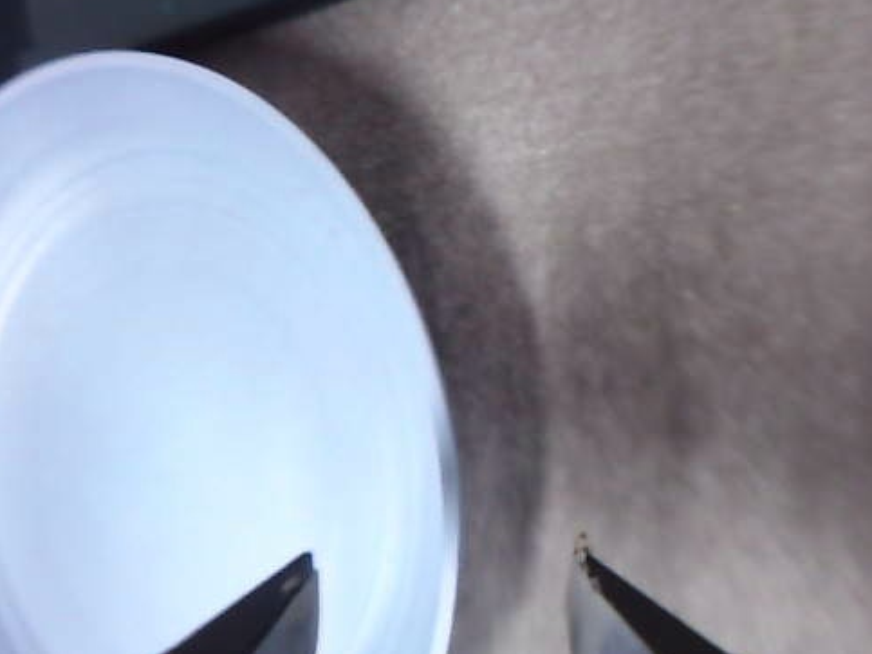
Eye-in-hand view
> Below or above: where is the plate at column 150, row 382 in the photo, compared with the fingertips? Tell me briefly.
In the photo, the plate at column 150, row 382 is above the fingertips.
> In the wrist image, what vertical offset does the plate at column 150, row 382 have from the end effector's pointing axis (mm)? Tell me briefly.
Target offset 3 millimetres up.
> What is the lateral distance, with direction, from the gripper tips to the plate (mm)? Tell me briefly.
Should be 78 millimetres left.
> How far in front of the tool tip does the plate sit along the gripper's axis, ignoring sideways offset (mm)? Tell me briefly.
About 98 millimetres, forward only.
